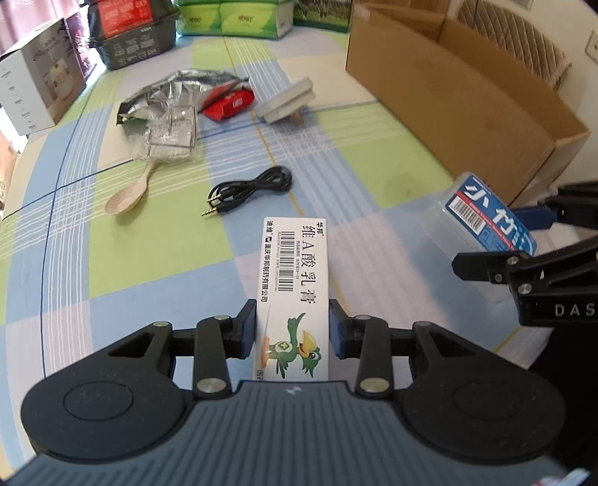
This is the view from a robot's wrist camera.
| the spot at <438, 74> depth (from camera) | 23.6 centimetres |
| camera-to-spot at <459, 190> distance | 15.9 centimetres |
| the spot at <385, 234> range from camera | 24.7 centimetres |
